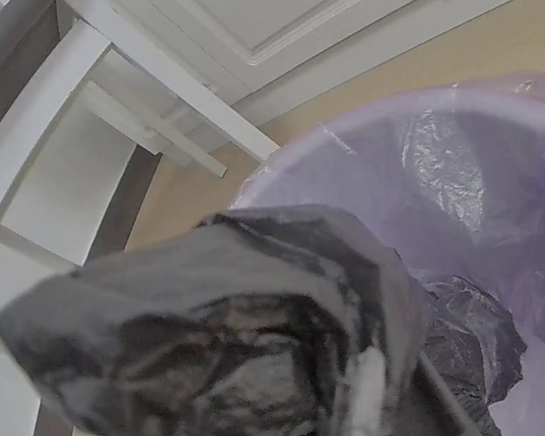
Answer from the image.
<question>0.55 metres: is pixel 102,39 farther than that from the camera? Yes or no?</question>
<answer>no</answer>
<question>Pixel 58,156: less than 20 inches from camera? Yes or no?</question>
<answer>no</answer>
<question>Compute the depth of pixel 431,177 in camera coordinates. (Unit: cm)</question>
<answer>15.6 centimetres</answer>
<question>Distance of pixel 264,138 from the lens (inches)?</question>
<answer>16.8 inches</answer>
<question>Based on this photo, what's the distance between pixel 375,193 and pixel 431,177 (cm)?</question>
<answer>3.4 centimetres</answer>
